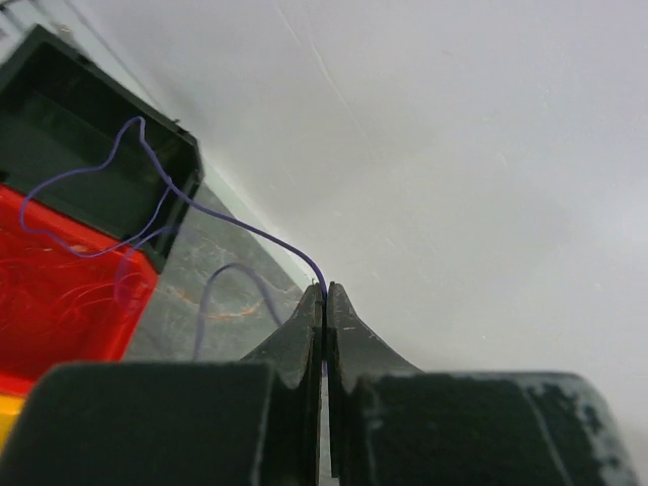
The range from the camera to the surface at 304,284 is 562 mm.
Along the camera's viewing axis, the surface at 587,286 is 387 mm out.
The surface at 97,87 lies at roughly 324 mm from the camera.
